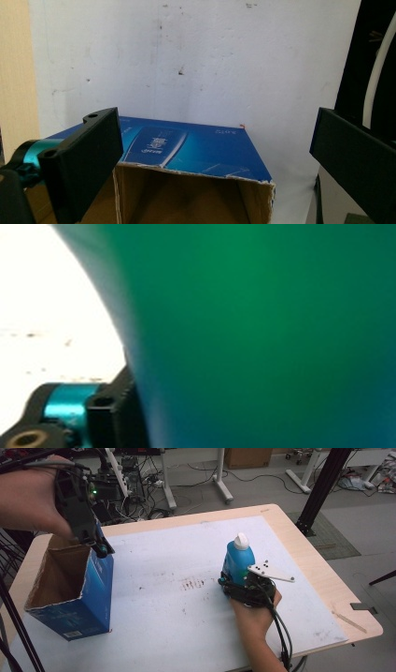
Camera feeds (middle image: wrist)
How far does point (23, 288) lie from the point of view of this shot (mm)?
323 mm

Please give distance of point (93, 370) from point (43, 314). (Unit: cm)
8.4 cm

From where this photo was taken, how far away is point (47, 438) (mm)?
68 mm

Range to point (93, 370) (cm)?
22.5 cm

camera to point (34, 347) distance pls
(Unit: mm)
254 mm

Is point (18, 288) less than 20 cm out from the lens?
no

